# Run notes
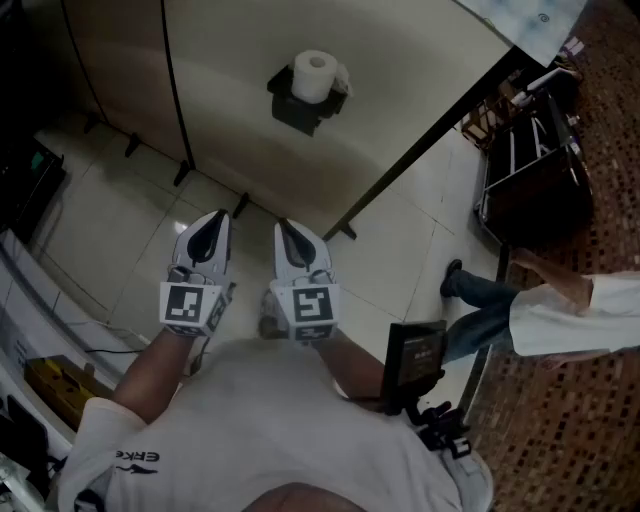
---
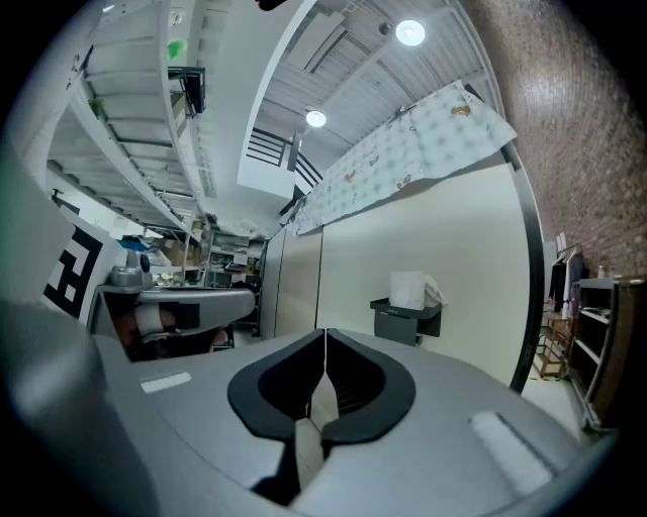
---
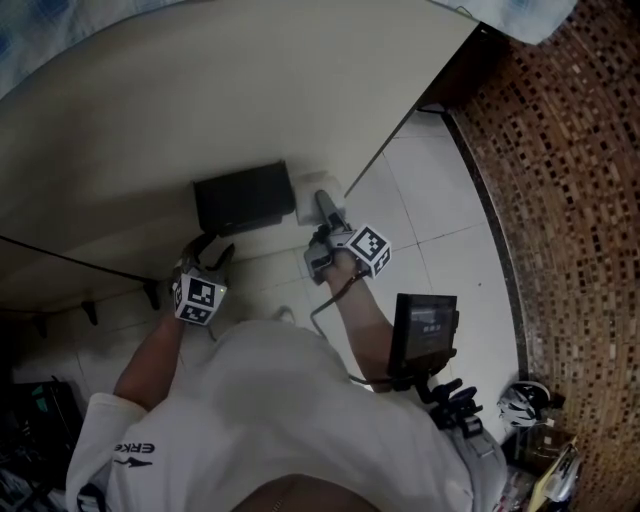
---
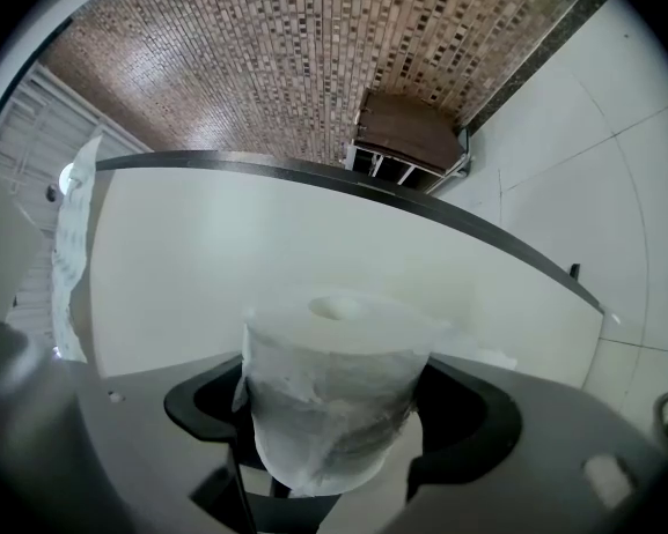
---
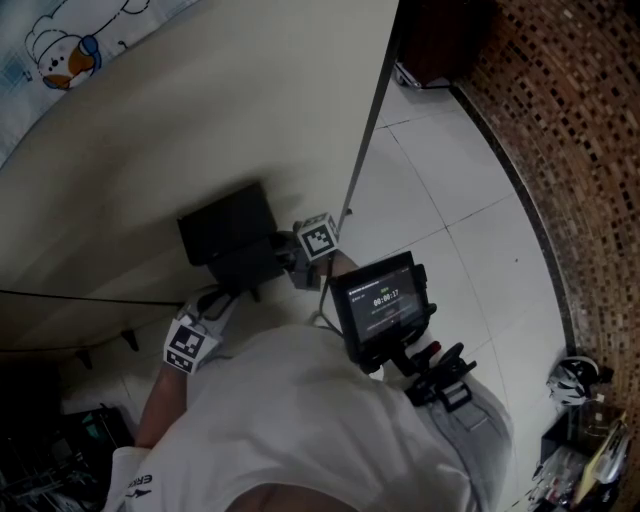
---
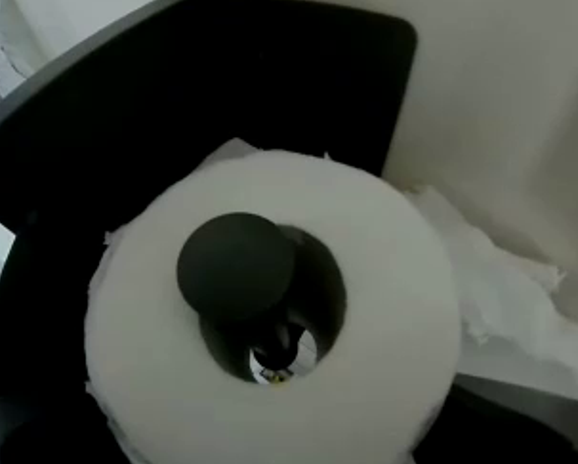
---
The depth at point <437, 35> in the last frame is 6.6 centimeters.
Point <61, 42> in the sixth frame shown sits 21.9 centimeters from the camera.
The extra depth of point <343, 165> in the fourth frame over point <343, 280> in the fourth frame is 215.4 centimeters.
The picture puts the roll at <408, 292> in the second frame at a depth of 42.7 centimeters.
